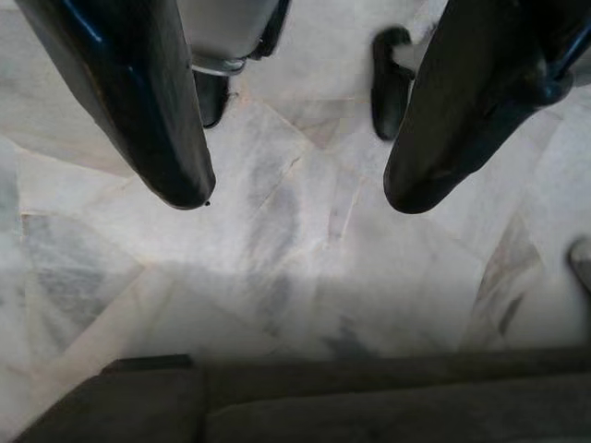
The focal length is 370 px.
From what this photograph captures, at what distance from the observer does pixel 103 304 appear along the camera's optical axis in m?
0.59

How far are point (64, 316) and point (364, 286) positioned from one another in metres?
0.51

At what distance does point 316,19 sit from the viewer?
1.957ft

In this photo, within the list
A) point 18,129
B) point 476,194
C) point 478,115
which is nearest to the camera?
point 478,115

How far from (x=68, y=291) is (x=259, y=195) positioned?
1.120ft

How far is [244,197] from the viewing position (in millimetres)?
617

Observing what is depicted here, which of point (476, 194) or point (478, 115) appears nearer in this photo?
point (478, 115)

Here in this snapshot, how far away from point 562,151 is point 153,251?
849 mm

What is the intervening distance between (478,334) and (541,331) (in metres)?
0.17

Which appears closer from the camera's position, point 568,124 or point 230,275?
point 230,275

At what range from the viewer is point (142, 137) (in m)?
0.06

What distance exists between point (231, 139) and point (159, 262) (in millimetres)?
235

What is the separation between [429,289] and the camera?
733 millimetres

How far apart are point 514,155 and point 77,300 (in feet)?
2.80

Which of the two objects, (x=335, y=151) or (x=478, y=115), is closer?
(x=478, y=115)

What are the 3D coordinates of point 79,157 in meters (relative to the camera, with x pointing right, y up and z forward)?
(-0.339, 0.099, 0.558)

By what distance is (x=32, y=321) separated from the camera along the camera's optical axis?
56.7 cm

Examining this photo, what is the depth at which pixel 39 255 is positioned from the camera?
56.1 cm

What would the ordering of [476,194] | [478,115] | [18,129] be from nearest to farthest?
[478,115] → [18,129] → [476,194]

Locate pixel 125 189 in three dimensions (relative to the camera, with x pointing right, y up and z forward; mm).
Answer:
(-277, 50, 578)

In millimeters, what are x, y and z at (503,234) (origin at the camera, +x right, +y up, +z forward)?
(430, -29, 763)

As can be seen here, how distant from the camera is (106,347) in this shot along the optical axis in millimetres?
595

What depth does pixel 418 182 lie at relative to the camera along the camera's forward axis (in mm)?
84
